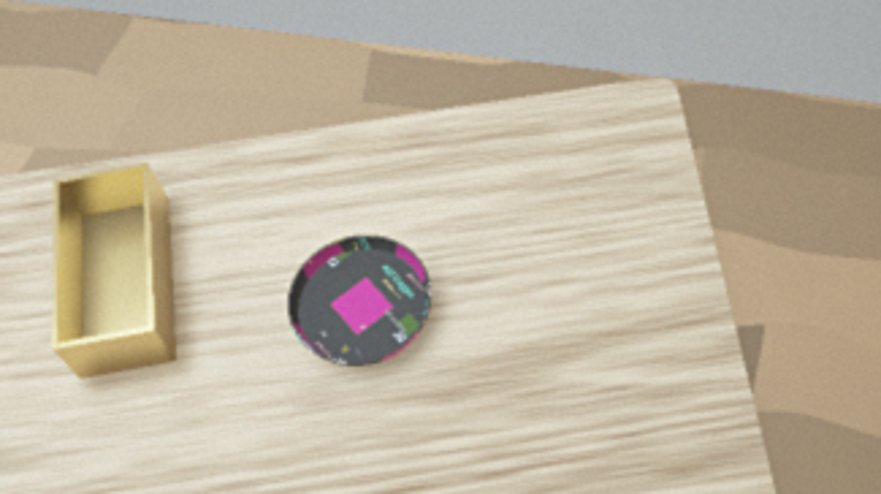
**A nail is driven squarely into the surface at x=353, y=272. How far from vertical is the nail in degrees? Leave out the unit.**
0

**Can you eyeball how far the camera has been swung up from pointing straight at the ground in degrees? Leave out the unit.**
31

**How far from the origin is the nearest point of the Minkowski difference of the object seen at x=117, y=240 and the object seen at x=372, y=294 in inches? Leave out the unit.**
2.8

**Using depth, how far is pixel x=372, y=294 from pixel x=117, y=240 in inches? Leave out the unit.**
6.7

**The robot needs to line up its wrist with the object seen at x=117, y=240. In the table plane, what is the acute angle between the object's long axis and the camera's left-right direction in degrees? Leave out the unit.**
82

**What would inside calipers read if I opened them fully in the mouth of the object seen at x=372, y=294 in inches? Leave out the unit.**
3.3

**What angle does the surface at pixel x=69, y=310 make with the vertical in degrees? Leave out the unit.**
2

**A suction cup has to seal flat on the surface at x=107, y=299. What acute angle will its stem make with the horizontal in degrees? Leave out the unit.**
90

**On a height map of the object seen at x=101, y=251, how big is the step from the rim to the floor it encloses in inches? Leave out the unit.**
1.5

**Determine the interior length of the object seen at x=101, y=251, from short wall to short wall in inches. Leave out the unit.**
4.3

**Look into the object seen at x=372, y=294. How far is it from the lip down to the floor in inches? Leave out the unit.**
0.4

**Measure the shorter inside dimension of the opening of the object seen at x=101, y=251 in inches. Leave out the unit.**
2.1

